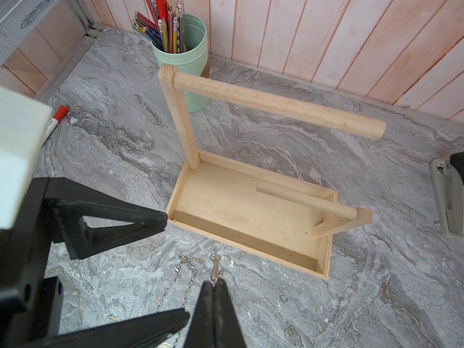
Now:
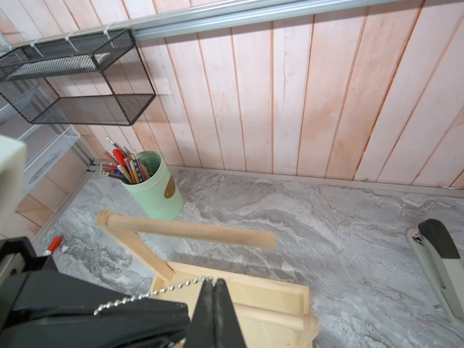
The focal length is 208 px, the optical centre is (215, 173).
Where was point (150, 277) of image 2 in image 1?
[175, 163]
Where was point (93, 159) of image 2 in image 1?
[93, 22]
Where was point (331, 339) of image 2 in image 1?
[343, 233]
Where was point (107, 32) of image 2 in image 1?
out of view
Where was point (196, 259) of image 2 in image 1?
[224, 154]
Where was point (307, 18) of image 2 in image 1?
out of view
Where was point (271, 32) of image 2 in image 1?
out of view
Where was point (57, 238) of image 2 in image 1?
[63, 108]
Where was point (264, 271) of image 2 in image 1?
[291, 174]
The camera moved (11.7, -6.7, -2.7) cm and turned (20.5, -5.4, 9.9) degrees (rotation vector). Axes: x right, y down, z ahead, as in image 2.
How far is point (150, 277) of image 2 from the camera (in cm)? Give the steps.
In image 1: (175, 163)
Lens distortion: small, but non-square pixels can throw off triangulation
Depth ≈ 48.6 cm
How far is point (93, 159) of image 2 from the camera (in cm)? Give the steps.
In image 1: (93, 22)
Lens distortion: small, but non-square pixels can throw off triangulation
Depth ≈ 81.9 cm
